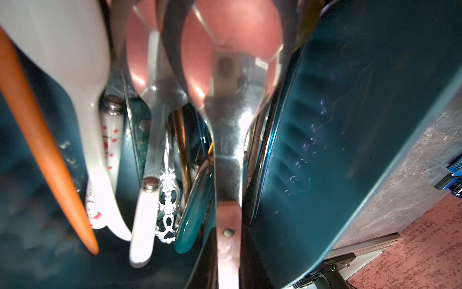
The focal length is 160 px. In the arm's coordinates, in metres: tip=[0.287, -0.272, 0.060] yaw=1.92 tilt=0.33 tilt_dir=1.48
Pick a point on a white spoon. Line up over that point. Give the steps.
White spoon: at (82, 75)
Spot straight below the gripper: (229, 235)
Error right in the image ≈ -0.050 m
Error up in the image ≈ 0.080 m
Image right, in the arm's axes = (cos(yaw), sin(yaw)) = (cos(1.92), sin(1.92)) = (-0.342, 0.940)
Image up, in the arm's axes = (-sin(yaw), cos(yaw)) = (-0.940, -0.342)
Move = error right × image right + error up × image up = -0.050 × (-0.342, 0.940) + 0.080 × (-0.940, -0.342) = (-0.058, -0.074) m
Goal = tip + move = (0.287, -0.272) + (-0.058, -0.074) = (0.229, -0.346) m
Length of the move = √((-0.058)² + (-0.074)²) = 0.094 m
Already lined up (within 0.02 m)? 0.094 ≥ 0.02, so no
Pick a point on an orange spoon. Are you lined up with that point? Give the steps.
Orange spoon: at (45, 150)
Spot straight below the gripper: (229, 235)
Error right in the image ≈ -0.076 m
Error up in the image ≈ 0.052 m
Image right, in the arm's axes = (cos(yaw), sin(yaw)) = (cos(1.92), sin(1.92)) = (-0.342, 0.940)
Image up, in the arm's axes = (-sin(yaw), cos(yaw)) = (-0.940, -0.342)
Move = error right × image right + error up × image up = -0.076 × (-0.342, 0.940) + 0.052 × (-0.940, -0.342) = (-0.023, -0.089) m
Goal = tip + move = (0.287, -0.272) + (-0.023, -0.089) = (0.264, -0.361) m
Length of the move = √((-0.023)² + (-0.089)²) = 0.092 m
Lined up (within 0.02 m)? 0.092 ≥ 0.02, so no
